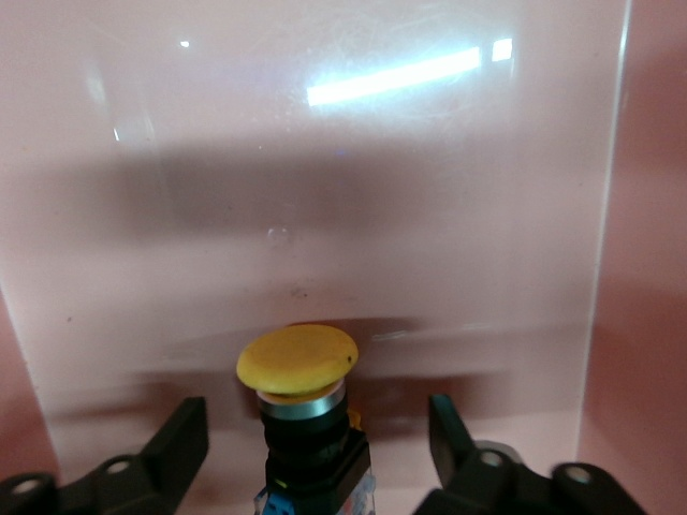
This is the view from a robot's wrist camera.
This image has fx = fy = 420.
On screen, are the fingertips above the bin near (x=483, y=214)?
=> No.
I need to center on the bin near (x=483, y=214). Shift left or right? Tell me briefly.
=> Relative to my fingers, the bin near (x=483, y=214) is on my right.
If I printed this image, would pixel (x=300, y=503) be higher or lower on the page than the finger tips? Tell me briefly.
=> Pixel (x=300, y=503) is lower in the image.
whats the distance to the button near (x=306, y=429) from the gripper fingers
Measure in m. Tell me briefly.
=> The straight-line distance between the gripper tips and the button near (x=306, y=429) is 0.033 m.
